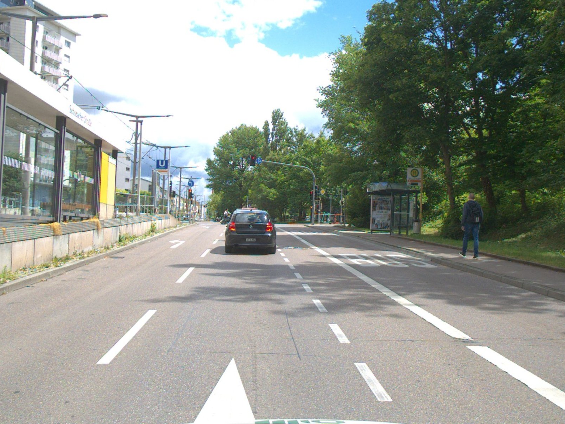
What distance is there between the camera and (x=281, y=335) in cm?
697

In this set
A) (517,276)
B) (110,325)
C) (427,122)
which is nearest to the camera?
(110,325)

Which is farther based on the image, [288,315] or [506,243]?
[506,243]

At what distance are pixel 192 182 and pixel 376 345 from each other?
48.8 m

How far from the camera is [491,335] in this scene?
23.7ft

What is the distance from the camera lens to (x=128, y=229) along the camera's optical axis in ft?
72.7

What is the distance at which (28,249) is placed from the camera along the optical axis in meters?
12.0

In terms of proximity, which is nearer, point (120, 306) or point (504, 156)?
point (120, 306)

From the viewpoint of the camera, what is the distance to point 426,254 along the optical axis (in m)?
18.4

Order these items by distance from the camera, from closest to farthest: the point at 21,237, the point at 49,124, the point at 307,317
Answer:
the point at 307,317, the point at 21,237, the point at 49,124

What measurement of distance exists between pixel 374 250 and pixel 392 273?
24.3 ft

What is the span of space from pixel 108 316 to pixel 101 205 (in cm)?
1098

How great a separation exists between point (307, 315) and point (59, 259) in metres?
7.96

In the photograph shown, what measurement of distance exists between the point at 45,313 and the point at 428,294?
6.57 m

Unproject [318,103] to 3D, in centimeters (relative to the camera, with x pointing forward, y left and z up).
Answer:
(3863, -243, 700)

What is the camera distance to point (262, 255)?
18344 mm

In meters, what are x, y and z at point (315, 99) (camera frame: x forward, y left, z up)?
(38.32, -2.19, 7.18)

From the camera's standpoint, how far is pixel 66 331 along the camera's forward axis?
6889 millimetres

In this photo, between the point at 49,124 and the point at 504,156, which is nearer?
the point at 49,124

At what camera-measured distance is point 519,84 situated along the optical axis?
83.2 feet

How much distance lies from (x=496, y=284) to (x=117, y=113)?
46683mm

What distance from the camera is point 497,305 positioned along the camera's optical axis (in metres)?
9.63

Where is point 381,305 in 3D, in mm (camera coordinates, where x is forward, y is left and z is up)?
(9230, -1599, -1436)
